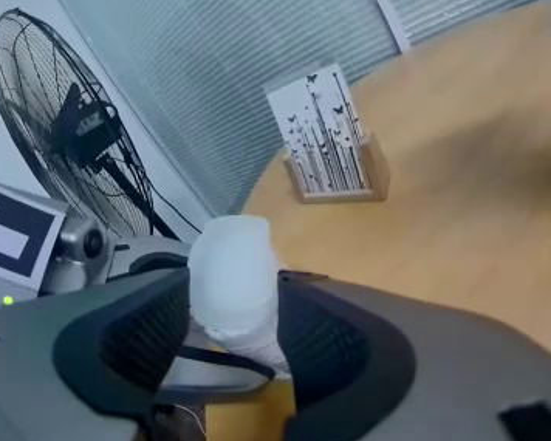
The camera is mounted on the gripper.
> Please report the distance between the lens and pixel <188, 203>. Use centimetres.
I'd say 121.8 cm.
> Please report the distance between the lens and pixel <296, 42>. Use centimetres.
I'd say 58.9 cm.
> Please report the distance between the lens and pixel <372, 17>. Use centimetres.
I'd say 49.4 cm.
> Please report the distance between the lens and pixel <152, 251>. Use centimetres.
I'd say 16.6 cm.
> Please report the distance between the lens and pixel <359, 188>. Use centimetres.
I'd say 24.1 cm.
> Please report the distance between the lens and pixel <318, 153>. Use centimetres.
I'd say 24.6 cm.
